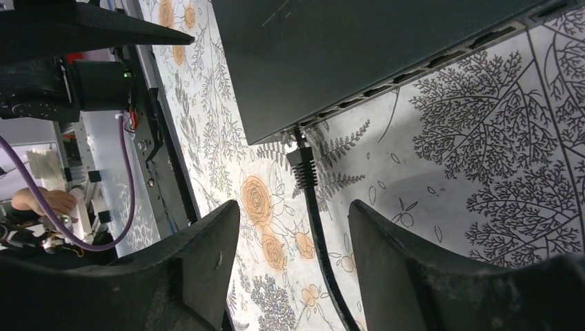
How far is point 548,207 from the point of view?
100 millimetres

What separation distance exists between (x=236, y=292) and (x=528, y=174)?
25.9cm

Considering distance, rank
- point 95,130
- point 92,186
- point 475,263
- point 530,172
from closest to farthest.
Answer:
point 475,263 → point 530,172 → point 95,130 → point 92,186

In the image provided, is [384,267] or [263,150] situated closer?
[384,267]

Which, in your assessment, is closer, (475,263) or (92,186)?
(475,263)

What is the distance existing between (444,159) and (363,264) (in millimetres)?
54

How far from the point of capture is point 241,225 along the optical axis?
0.847ft

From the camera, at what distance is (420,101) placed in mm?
126

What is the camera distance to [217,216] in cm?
11.4

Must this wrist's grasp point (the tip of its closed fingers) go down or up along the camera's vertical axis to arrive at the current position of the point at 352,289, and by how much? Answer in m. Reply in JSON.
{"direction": "down", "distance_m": 0.053}

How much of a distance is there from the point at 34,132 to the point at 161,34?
2262 millimetres

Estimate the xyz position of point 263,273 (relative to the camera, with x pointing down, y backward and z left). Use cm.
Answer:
(8.6, -24.6, 2.7)

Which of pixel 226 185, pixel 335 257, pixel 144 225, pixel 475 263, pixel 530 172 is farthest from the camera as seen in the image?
pixel 144 225

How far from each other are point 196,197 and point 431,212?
0.25m

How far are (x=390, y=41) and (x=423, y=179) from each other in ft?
0.20

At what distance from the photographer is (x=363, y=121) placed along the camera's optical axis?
14.8 centimetres

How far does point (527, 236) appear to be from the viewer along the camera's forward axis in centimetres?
10.6

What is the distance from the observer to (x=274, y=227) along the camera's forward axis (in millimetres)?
222

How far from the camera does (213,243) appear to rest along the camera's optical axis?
103 mm

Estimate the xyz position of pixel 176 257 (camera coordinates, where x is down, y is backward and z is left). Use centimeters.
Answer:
(2.3, -7.7, 3.1)

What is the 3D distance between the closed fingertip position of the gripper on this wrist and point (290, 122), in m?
0.04

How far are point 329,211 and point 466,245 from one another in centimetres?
7.5

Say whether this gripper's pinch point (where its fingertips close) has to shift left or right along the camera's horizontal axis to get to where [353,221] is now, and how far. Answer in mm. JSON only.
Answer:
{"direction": "right", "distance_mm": 27}

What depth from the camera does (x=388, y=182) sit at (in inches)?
5.68

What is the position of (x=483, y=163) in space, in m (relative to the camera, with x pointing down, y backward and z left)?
(-0.002, -0.113, -0.071)

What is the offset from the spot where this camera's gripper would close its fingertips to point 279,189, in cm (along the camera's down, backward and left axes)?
(-0.4, -6.0, 1.0)

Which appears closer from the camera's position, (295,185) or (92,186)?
(295,185)
